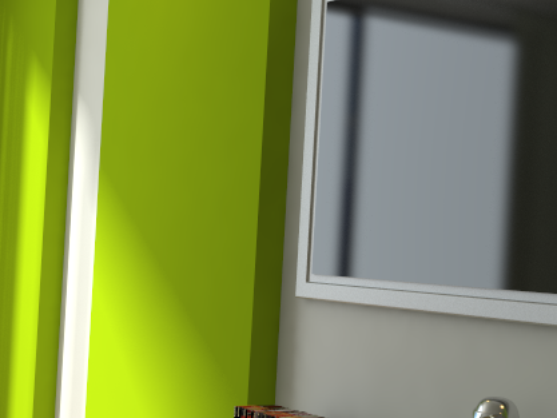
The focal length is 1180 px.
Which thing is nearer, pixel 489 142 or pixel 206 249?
pixel 489 142

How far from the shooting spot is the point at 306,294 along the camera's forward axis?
3.48 metres

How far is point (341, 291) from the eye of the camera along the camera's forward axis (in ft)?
11.0

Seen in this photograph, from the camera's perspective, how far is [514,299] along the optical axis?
282 centimetres

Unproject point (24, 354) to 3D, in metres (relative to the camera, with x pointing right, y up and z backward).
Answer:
(-1.08, -0.62, -4.98)

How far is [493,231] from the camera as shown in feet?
9.46

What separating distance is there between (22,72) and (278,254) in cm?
207

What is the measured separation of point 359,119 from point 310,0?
493mm

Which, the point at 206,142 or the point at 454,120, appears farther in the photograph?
the point at 206,142

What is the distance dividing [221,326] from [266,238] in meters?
0.33

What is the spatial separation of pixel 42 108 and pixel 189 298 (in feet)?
4.89

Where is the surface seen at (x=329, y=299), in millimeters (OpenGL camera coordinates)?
(143, -259, -3387)

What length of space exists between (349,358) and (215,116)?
95cm

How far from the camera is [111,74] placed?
4462mm

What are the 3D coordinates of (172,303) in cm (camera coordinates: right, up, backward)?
(-36, -32, -397)

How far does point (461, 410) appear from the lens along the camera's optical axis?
2.97 metres

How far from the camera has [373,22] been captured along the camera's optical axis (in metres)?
3.31

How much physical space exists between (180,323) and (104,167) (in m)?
0.83

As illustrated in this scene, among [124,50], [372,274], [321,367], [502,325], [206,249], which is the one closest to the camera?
[502,325]

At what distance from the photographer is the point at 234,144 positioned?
147 inches

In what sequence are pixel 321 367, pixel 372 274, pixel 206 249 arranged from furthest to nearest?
pixel 206 249 > pixel 321 367 > pixel 372 274

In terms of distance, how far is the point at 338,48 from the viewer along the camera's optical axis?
3432 mm

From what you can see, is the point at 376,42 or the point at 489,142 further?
the point at 376,42
